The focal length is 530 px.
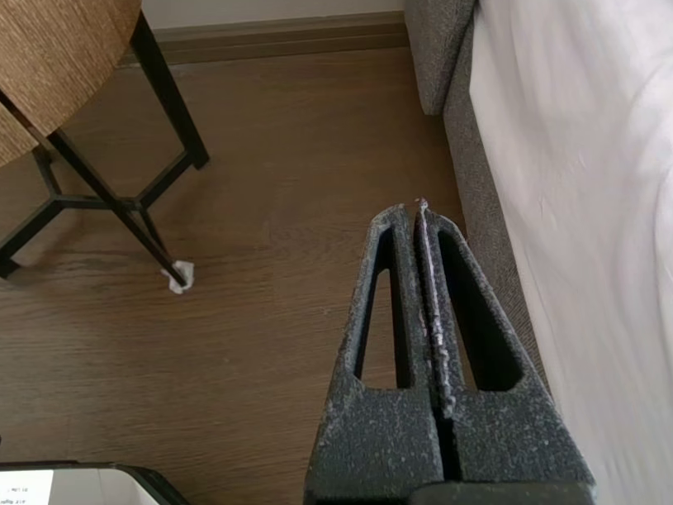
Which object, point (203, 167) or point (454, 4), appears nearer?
point (454, 4)

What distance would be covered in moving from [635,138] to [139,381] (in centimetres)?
72.3

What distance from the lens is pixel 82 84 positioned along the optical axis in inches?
17.56

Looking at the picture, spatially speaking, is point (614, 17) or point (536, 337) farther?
point (536, 337)

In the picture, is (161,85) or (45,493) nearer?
(45,493)

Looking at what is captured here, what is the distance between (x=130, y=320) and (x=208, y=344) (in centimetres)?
13.0

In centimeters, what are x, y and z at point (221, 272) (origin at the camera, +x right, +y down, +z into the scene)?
(-18.1, 3.2, 85.7)

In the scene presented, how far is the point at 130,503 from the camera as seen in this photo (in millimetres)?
508

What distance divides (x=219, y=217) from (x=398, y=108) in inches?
14.58

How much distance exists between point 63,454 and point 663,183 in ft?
2.644

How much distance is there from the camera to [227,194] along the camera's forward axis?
0.912 metres

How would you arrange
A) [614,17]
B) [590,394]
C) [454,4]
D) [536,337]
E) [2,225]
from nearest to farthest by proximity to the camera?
1. [614,17]
2. [590,394]
3. [536,337]
4. [454,4]
5. [2,225]

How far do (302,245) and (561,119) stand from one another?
520 millimetres

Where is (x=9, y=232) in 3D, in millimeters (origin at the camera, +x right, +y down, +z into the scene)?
(-532, -32, 893)

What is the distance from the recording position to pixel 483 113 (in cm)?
57.2

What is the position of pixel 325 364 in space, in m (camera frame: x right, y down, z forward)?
(-0.015, 0.167, 0.798)

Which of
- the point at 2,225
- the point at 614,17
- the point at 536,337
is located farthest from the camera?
the point at 2,225

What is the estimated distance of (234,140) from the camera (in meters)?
0.952

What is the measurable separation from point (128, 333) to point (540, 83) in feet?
2.225

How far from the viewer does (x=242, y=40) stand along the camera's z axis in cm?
99.0

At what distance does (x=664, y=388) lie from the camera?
12.50 inches

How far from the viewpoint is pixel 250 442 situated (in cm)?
76.0

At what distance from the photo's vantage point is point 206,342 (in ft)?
2.672
